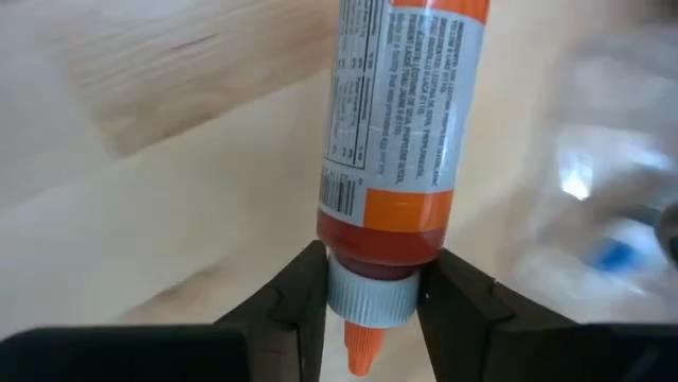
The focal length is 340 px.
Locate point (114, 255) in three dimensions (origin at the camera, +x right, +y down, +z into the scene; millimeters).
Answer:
(-74, 20, 112)

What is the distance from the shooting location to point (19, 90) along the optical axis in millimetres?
92

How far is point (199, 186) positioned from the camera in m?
0.117

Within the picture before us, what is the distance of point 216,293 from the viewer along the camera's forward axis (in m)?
0.129

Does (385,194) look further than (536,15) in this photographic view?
No

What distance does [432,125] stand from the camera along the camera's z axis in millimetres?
79

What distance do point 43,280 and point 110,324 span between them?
2.6 cm

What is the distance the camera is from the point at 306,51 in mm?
121

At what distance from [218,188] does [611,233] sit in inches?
10.02

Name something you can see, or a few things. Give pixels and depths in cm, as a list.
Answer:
- orange-labelled squeeze bottle (408, 118): 7.7 cm

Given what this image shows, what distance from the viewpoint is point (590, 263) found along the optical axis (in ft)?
0.753

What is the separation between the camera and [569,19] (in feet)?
0.548

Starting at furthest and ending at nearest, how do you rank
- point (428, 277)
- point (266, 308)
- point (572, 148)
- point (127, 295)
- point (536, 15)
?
point (572, 148) > point (536, 15) > point (127, 295) > point (428, 277) > point (266, 308)

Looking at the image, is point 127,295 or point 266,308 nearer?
point 266,308

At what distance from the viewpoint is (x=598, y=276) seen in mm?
238

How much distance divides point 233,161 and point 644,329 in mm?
112

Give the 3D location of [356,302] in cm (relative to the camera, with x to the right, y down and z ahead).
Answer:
(0.4, 2.8, 9.0)

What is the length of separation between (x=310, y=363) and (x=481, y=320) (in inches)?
1.41
